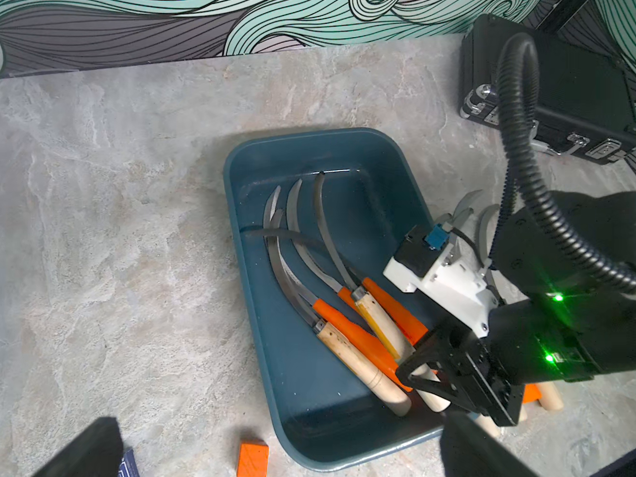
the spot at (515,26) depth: 64.9 cm
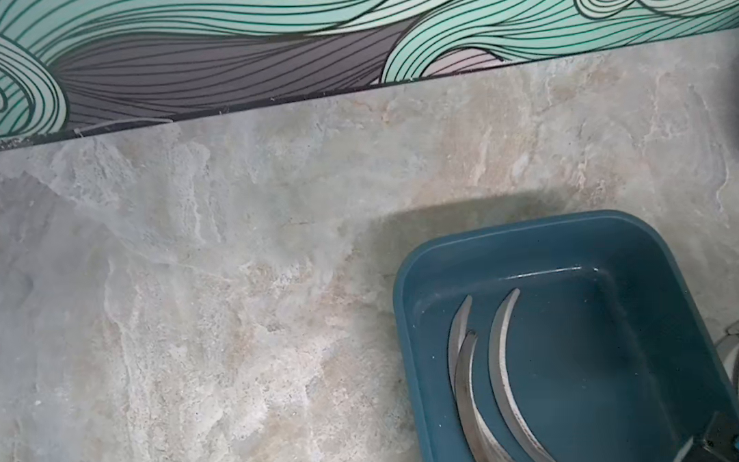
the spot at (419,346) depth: 40.3 cm
